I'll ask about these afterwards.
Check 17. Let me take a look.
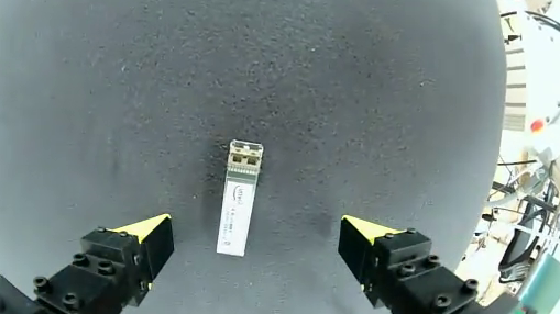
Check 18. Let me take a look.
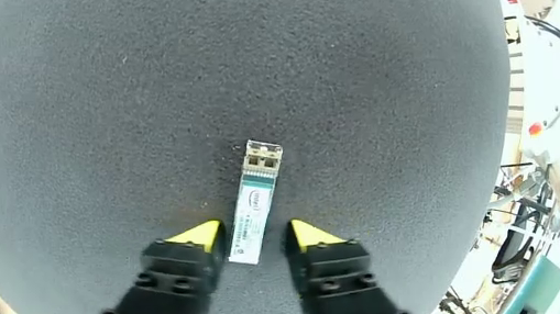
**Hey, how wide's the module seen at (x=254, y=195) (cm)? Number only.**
1.4

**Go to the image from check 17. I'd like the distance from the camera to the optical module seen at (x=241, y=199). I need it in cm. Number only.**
9.9

